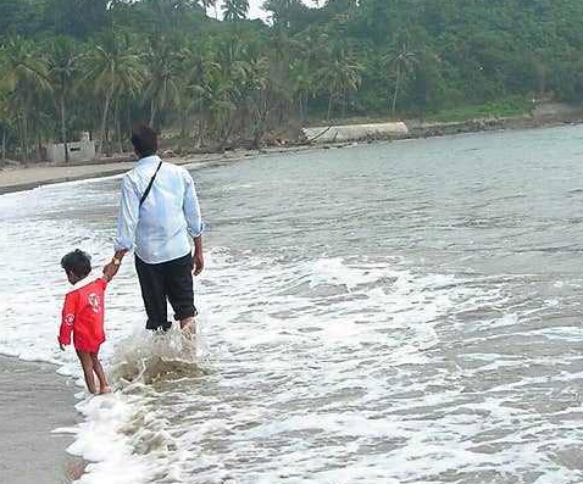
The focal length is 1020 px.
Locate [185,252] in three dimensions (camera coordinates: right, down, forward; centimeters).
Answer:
(-71, 8, 690)

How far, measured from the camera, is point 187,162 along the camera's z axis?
75.7 metres

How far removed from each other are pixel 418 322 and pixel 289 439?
3108 mm

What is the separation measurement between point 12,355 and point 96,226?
42.3 ft

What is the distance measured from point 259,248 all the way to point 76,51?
68855mm

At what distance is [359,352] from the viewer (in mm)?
7245

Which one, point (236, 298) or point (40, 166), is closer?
point (236, 298)

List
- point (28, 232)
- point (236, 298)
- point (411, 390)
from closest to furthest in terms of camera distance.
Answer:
point (411, 390)
point (236, 298)
point (28, 232)

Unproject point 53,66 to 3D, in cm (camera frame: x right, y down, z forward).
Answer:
(-1768, -1300, 7727)

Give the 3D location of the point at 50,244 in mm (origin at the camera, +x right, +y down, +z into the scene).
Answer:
(-3961, 46, 16987)

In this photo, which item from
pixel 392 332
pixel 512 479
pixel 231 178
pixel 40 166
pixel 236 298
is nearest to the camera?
pixel 512 479

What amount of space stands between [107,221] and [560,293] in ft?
47.6

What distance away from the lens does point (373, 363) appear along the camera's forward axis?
688cm

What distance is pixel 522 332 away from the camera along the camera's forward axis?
24.7 ft

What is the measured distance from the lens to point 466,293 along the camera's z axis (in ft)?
31.0

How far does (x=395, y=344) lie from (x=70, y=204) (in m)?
23.4

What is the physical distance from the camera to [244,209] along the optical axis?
2438 cm

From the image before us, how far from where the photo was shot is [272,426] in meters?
5.57

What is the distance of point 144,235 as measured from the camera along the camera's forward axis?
6.85 m

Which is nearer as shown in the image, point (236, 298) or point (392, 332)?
point (392, 332)

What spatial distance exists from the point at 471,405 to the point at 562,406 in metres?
0.50

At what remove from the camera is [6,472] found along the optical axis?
500 centimetres

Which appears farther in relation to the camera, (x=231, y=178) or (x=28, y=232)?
(x=231, y=178)
